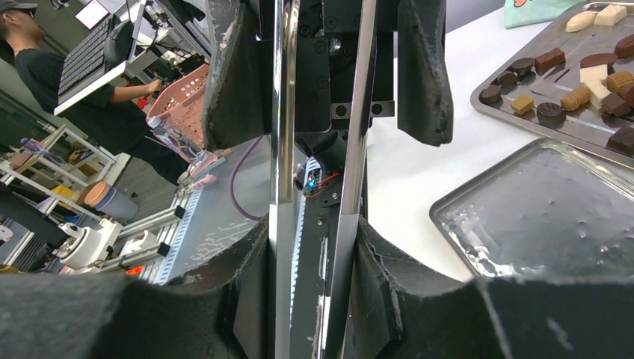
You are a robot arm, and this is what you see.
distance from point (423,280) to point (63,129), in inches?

205.8 inches

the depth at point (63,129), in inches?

161.7 inches

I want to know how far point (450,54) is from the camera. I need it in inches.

25.1 inches

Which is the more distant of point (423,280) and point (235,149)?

Point (235,149)

